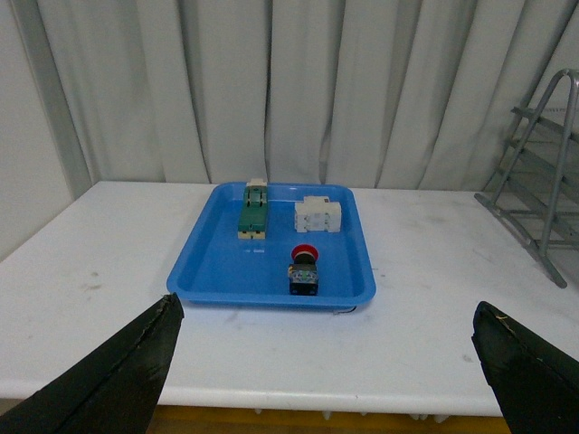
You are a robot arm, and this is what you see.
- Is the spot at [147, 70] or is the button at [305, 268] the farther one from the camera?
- the spot at [147, 70]
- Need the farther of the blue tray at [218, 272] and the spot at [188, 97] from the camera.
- the spot at [188, 97]
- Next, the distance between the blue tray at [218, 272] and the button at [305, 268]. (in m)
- 0.130 meters
